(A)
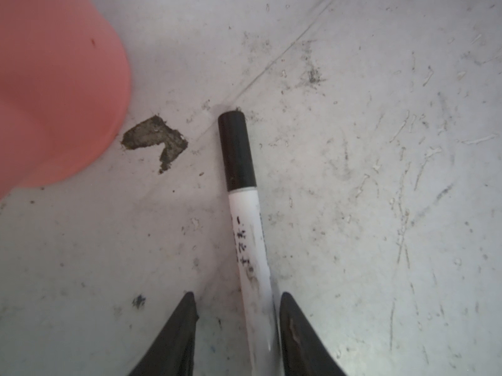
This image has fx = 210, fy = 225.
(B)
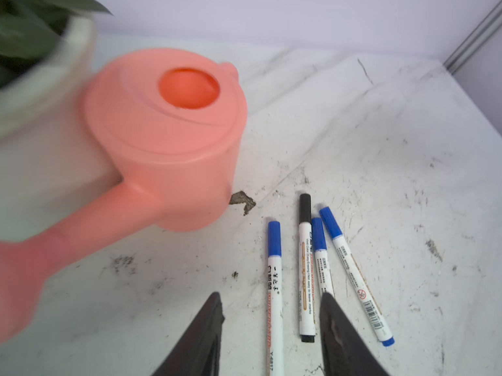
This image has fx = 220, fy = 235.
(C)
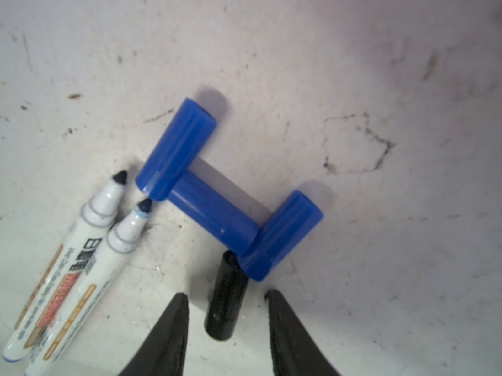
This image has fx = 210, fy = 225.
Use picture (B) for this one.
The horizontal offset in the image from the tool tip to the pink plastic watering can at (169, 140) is two inches left.
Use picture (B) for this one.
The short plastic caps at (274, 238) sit five inches from the gripper's fingertips.
